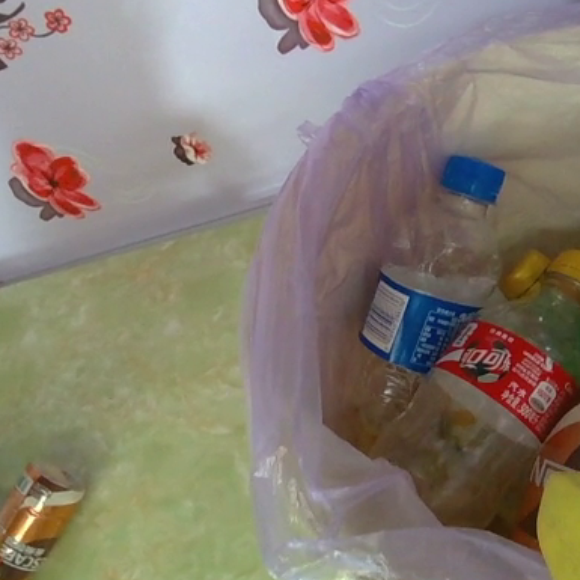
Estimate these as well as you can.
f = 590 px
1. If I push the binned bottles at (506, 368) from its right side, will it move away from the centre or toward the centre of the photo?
toward the centre
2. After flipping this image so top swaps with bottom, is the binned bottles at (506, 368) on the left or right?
right
